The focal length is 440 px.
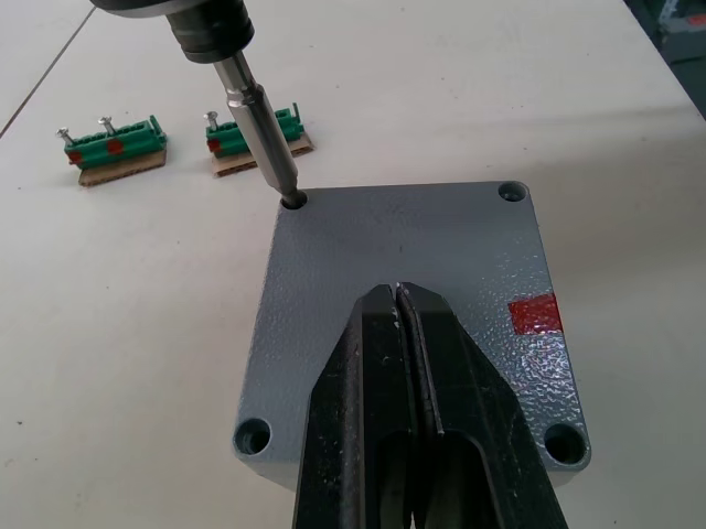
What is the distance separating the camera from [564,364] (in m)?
0.094

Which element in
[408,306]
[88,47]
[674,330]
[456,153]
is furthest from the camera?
[88,47]

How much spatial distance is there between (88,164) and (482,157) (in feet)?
0.660

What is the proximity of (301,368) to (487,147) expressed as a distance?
160 mm

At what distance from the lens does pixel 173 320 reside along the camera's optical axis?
17.2 centimetres

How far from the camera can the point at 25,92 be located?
0.895 feet

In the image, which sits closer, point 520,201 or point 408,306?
point 408,306

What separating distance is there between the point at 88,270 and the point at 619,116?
0.869ft

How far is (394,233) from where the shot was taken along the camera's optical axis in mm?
117

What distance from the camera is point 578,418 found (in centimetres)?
8.8

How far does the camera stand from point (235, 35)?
82 millimetres

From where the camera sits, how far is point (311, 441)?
0.060m

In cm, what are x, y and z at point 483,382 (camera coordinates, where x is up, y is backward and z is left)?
(-1.9, -6.8, -2.0)

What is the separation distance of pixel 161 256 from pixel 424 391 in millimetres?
161

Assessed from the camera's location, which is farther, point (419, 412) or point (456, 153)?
point (456, 153)

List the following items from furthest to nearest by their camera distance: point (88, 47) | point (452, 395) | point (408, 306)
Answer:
1. point (88, 47)
2. point (408, 306)
3. point (452, 395)

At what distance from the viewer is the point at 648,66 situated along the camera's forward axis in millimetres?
239

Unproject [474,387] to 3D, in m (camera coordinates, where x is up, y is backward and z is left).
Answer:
(-0.019, -0.066, -0.018)

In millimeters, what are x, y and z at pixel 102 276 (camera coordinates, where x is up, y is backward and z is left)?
(-6, -188, 112)

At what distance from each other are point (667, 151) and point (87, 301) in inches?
10.58

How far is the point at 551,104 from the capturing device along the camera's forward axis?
0.750ft

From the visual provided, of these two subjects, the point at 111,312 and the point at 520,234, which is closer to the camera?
the point at 520,234

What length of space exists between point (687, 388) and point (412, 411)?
12.8 cm
